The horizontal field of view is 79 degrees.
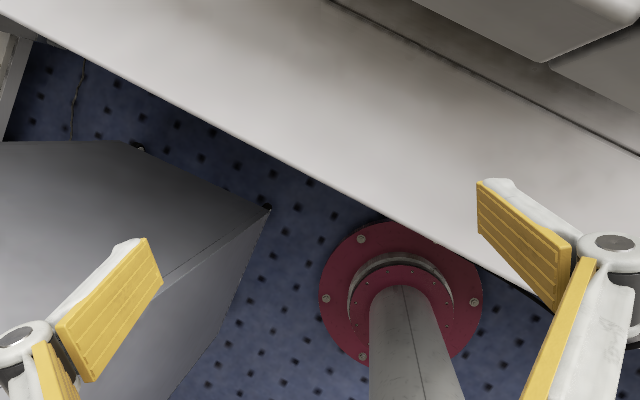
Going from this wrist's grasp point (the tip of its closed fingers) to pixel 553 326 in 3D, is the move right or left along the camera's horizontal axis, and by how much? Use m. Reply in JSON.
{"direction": "right", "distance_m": 0.054}

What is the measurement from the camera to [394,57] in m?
0.25

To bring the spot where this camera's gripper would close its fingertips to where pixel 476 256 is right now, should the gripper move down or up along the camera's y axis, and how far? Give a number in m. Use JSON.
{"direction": "down", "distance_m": 0.024}

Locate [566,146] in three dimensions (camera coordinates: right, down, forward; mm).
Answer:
(158, -34, 247)

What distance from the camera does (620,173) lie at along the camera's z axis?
0.804ft

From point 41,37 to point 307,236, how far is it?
0.94m

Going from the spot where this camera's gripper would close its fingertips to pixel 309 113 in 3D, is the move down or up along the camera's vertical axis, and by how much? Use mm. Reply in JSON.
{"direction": "up", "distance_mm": 74}

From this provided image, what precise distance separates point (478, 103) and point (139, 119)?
3.871 feet

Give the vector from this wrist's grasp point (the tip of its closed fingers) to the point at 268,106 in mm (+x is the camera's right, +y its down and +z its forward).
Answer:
(-32, -80, 95)

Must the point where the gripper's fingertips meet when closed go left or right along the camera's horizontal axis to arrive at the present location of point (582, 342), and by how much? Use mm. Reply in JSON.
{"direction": "right", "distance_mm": 57}

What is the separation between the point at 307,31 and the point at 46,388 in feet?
0.77

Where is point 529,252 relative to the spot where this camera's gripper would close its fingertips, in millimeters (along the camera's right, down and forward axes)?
(72, 2, -46)

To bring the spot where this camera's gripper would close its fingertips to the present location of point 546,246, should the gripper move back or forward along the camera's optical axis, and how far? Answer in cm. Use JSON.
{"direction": "back", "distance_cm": 5.7}

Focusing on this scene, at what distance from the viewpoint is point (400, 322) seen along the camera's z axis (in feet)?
2.73

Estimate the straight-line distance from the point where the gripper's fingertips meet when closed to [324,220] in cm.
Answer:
101.0

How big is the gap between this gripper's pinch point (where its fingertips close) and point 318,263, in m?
1.05

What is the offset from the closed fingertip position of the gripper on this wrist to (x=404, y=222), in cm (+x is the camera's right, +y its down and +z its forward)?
(6.2, 0.1, 9.7)

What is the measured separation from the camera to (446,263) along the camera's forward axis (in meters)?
1.11

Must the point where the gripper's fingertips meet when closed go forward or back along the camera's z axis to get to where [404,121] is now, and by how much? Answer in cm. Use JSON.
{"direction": "forward", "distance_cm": 8.5}

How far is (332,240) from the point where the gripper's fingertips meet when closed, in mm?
1022
